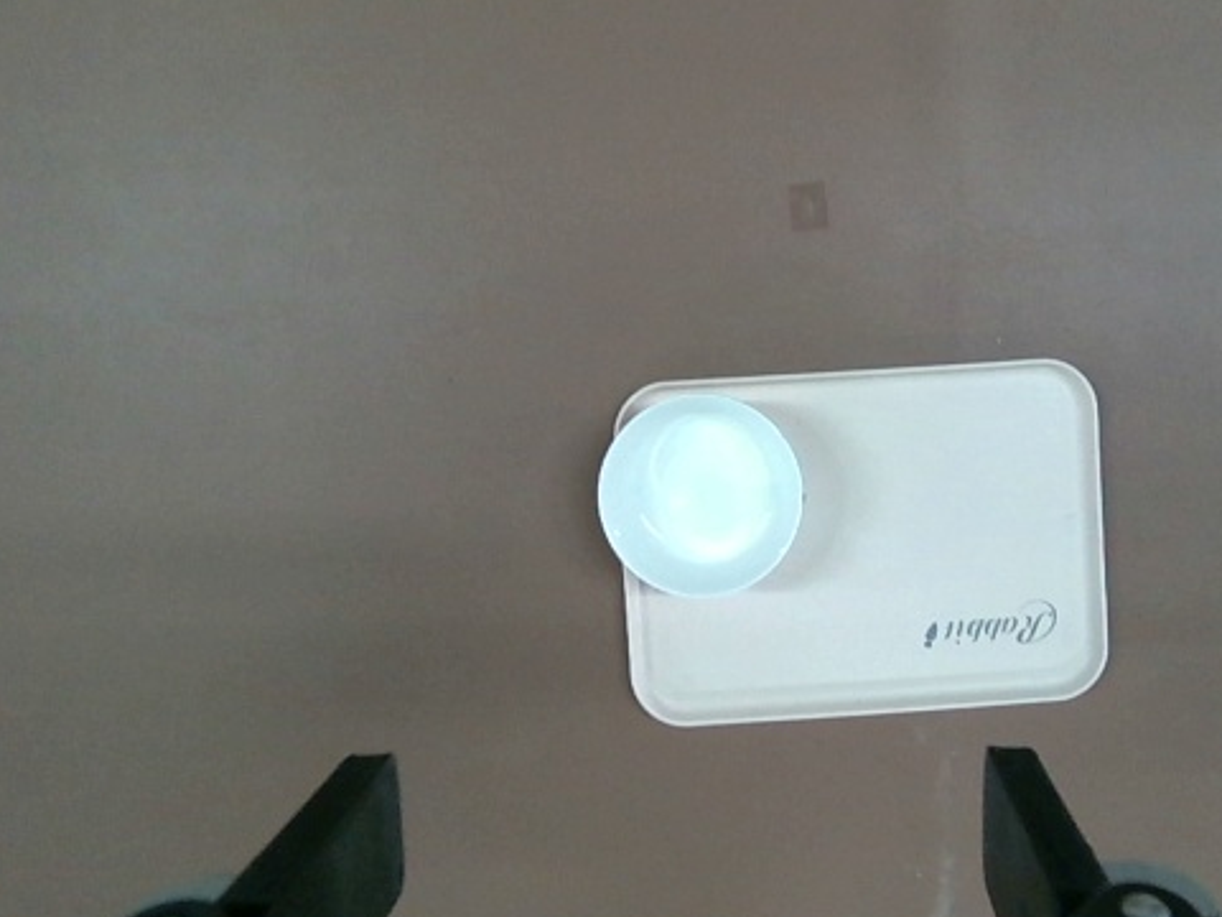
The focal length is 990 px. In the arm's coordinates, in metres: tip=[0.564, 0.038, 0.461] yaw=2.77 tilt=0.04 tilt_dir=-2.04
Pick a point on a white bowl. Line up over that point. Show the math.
White bowl: at (703, 475)
Where the gripper would land: (741, 460)
Error right in the image ≈ -0.023 m
Error up in the image ≈ -0.009 m
Image right, in the arm's axes = (cos(yaw), sin(yaw)) = (cos(2.77), sin(2.77)) = (-0.932, 0.363)
Image up, in the arm's axes = (-sin(yaw), cos(yaw)) = (-0.363, -0.932)
Move = error right × image right + error up × image up = -0.023 × (-0.932, 0.363) + (-0.009) × (-0.363, -0.932) = (0.025, 0.000) m
New position = tip + move = (0.564, 0.038) + (0.025, 0.000) = (0.589, 0.038) m
Length of the move = √(0.025² + 0.000²) = 0.025 m
Lined up to begin with (within 0.02 m)? 0.025 ≥ 0.02, so no
